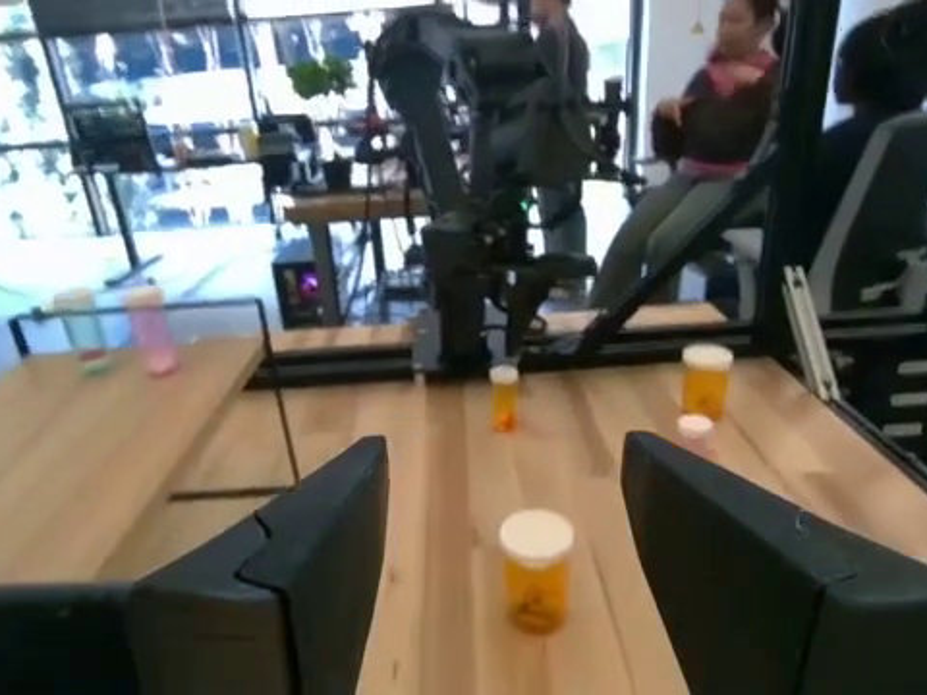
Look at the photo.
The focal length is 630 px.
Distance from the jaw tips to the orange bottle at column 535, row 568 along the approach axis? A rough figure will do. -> The forward offset of the orange bottle at column 535, row 568 from the gripper's fingertips along the gripper's axis is 22 cm.
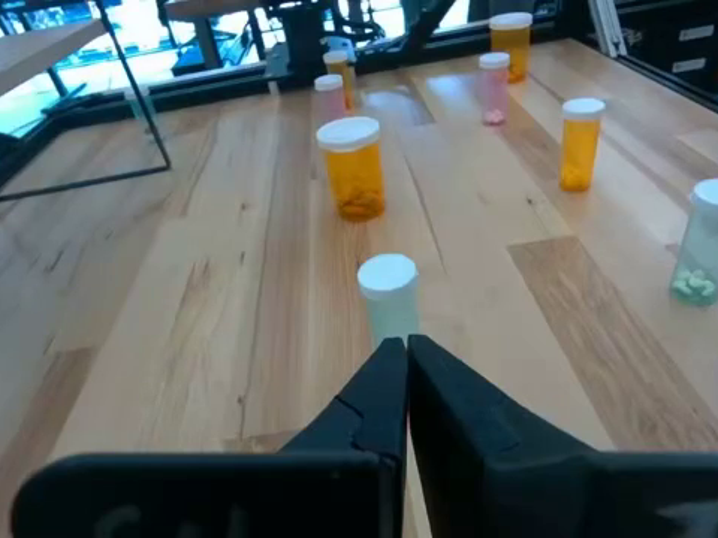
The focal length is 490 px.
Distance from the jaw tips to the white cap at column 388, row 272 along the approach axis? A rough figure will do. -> The forward offset of the white cap at column 388, row 272 from the gripper's fingertips along the gripper's axis is 11 cm.
